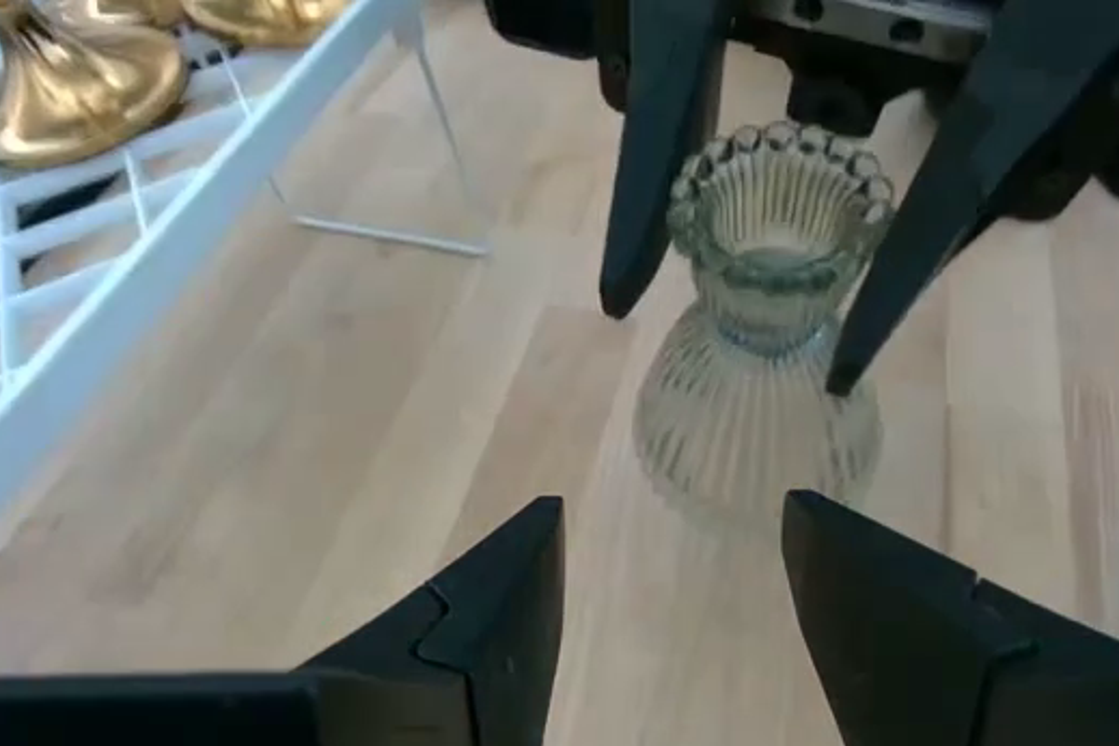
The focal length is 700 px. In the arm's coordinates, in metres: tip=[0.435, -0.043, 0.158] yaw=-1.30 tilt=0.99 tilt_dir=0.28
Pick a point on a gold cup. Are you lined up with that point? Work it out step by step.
Gold cup: at (87, 85)
Where the gripper would land if it went straight down: (647, 728)
Error right in the picture ≈ -0.157 m
Error up in the picture ≈ 0.139 m
Picture right, in the arm's axes = (cos(yaw), sin(yaw)) = (cos(-1.30), sin(-1.30)) = (0.267, -0.964)
Picture up, in the arm's axes = (-sin(yaw), cos(yaw)) = (0.964, 0.267)
Move = error right × picture right + error up × picture up = -0.157 × (0.267, -0.964) + 0.139 × (0.964, 0.267) = (0.092, 0.188) m
Goal = tip + move = (0.435, -0.043) + (0.092, 0.188) = (0.527, 0.145) m
Length of the move = √(0.092² + 0.188²) = 0.209 m
Lined up (within 0.02 m)? 0.209 ≥ 0.02, so no
